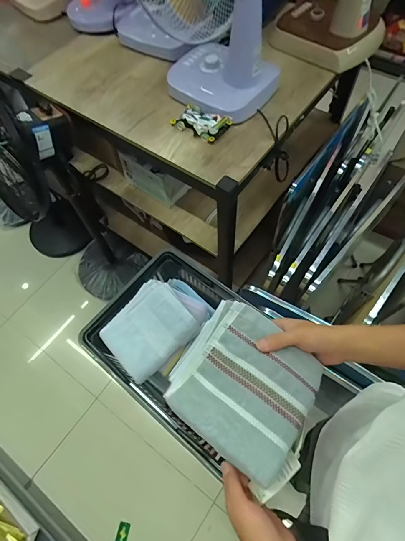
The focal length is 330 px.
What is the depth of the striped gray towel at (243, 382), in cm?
45.0
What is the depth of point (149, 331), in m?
0.727
